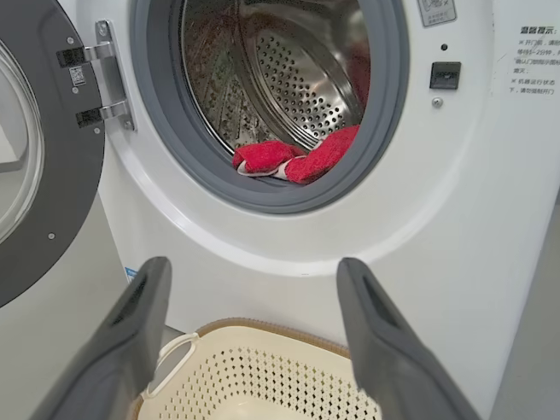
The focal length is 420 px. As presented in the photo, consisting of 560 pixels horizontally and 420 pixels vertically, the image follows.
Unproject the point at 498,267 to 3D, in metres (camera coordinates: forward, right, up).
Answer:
(0.397, 0.198, -0.053)

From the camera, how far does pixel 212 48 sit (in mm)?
786

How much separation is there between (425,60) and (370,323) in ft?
1.106

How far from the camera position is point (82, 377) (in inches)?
2.68

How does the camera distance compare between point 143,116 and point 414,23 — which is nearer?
point 414,23

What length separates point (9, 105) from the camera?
0.448 m

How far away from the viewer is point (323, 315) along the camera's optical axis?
0.535 metres

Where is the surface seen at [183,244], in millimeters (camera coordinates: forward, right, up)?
(614, -147, -52)

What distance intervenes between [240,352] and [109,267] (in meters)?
0.537

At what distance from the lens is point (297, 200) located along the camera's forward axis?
0.493 metres

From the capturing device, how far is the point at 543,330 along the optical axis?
0.731 meters

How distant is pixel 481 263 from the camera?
403 mm

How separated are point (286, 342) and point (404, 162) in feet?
0.972

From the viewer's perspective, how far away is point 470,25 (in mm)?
342

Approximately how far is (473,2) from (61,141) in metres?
0.456

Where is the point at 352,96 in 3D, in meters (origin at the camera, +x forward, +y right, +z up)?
(0.791, 0.129, 0.206)

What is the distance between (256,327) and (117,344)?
0.528 metres

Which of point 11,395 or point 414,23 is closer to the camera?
point 414,23

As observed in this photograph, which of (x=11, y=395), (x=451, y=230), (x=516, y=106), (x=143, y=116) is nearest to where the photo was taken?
(x=516, y=106)

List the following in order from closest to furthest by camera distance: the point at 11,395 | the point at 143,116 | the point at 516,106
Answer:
the point at 516,106, the point at 143,116, the point at 11,395

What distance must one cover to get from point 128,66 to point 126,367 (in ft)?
1.772

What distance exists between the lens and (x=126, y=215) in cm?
65.2

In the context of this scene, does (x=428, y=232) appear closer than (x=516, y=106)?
No
